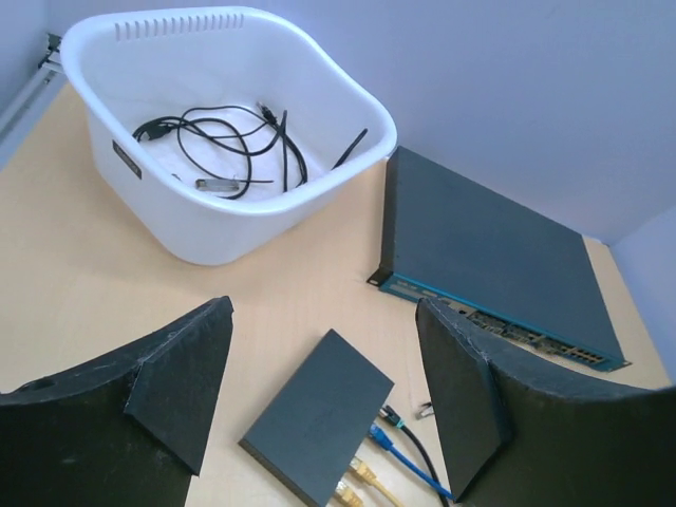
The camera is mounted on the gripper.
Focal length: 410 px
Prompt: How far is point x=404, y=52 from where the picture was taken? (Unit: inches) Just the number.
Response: 24.4

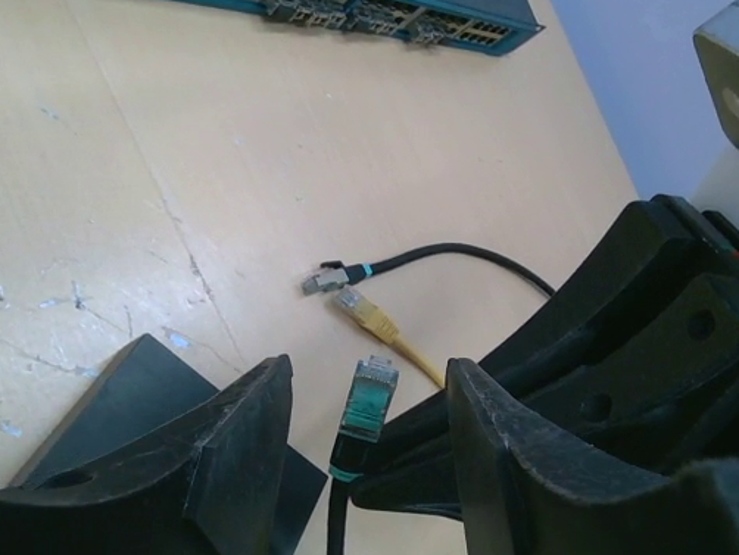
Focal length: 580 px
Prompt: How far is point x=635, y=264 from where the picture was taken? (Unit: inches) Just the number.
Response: 6.1

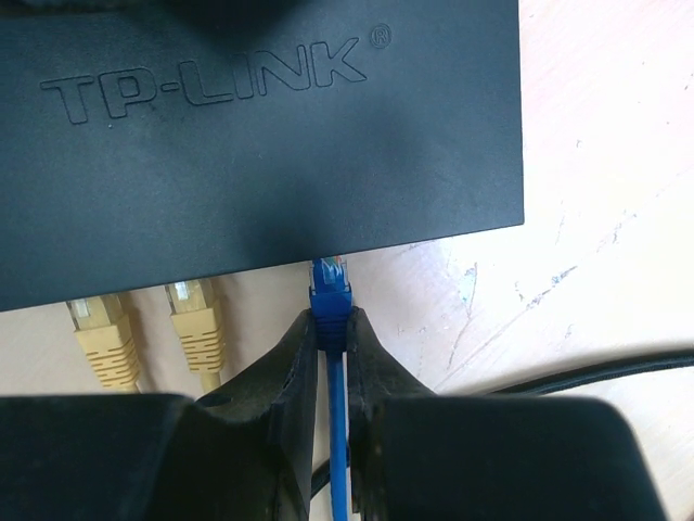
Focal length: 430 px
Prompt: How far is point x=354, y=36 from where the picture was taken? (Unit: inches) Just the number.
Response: 4.1

